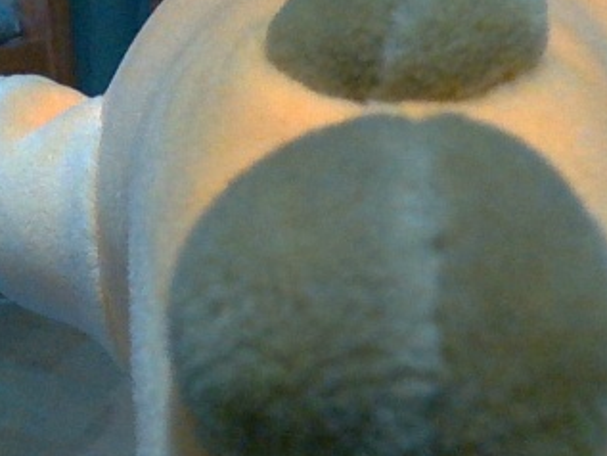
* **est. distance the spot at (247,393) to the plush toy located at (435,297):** 2.0 cm
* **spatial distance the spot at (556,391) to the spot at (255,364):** 2.9 cm
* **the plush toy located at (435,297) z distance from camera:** 6.8 cm
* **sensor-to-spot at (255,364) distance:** 7.1 cm
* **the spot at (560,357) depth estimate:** 7.2 cm
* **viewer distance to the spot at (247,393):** 7.1 cm
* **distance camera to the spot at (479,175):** 7.7 cm
